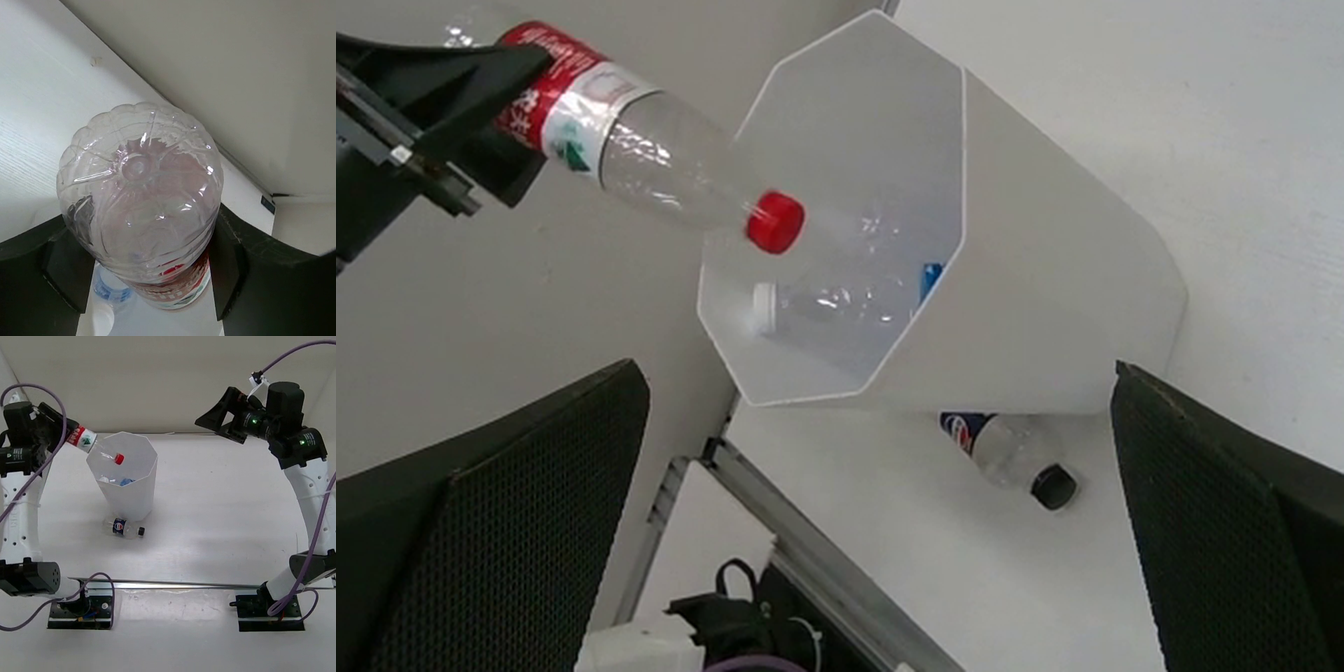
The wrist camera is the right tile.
From the hand's current position, the bin at column 1063, row 301 is to the right.
Measured sideways from the fingers, the position of the white cap at column 766, row 309 is 8.3 centimeters to the left.
Depth-wise, along the approach, the white cap at column 766, row 309 lies in front of the fingers by 21.2 centimeters.
Looking down the gripper's axis, the fingertips are behind the bin at column 1063, row 301 by 18.5 centimeters.
